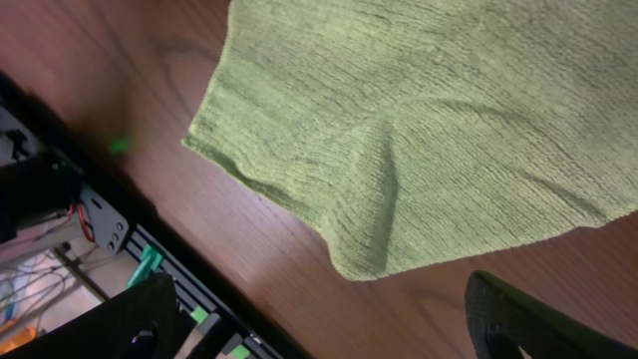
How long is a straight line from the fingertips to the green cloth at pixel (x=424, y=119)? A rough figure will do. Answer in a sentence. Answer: Distance from the claw tips to the green cloth at pixel (x=424, y=119) is estimated at 0.17 m.
